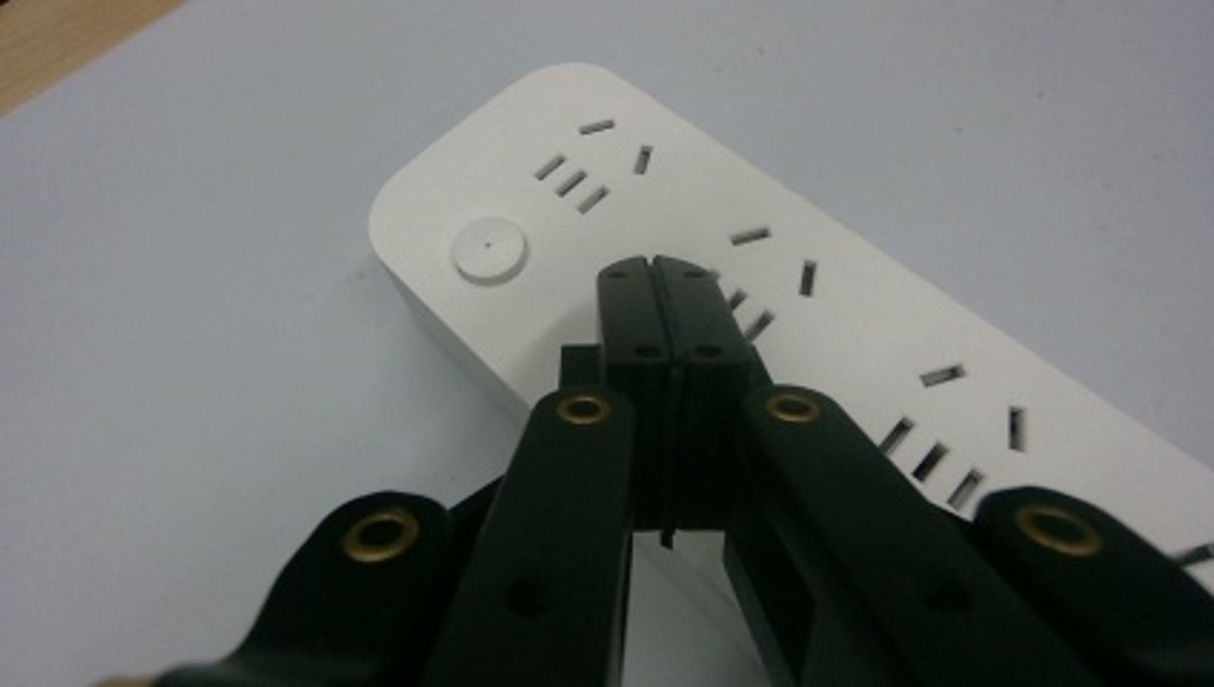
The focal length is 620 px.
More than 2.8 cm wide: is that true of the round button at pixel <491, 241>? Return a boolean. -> False
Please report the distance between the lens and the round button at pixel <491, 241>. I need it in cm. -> 12.2
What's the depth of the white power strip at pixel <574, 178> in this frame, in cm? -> 13.0
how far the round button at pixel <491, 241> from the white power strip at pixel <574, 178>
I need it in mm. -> 23
